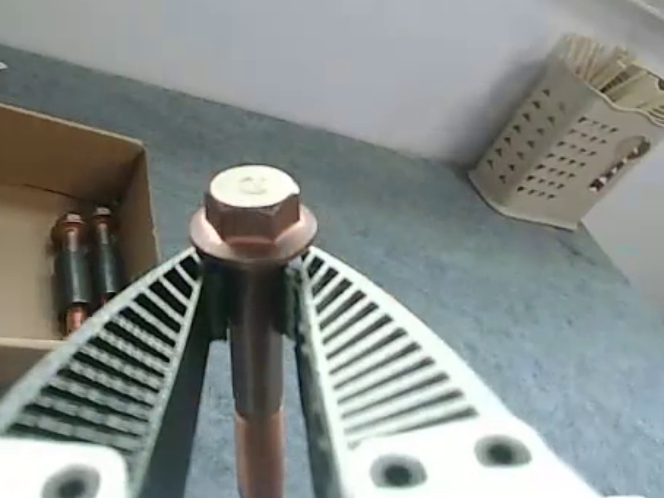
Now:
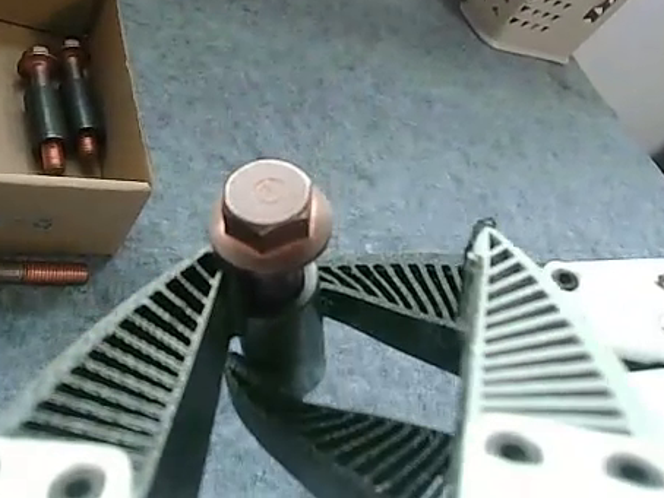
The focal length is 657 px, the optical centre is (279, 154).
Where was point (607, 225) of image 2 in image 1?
[629, 401]
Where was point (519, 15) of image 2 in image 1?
[526, 184]
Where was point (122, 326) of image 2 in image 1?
on the gripper
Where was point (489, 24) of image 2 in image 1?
[497, 191]
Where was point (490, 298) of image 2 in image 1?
on the gripper
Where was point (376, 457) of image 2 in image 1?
out of view
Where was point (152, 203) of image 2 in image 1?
hidden
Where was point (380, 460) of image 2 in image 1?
out of view
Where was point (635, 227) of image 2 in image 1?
[658, 402]
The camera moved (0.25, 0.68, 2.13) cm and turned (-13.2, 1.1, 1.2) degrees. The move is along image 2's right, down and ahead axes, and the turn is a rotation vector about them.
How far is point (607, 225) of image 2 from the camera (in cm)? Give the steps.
Match in image 1: (629, 401)
Lens distortion: small
Without the rotation = (629, 401) rotated by (13.2, -1.1, -1.2) degrees = (598, 231)
Shift in x = 598 − 607 = -9 px, too small to triangulate
Depth ≈ 57.1 cm
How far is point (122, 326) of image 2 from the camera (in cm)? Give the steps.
Match in image 1: it moves with the camera, so can't triangulate
Depth ≈ 10.2 cm
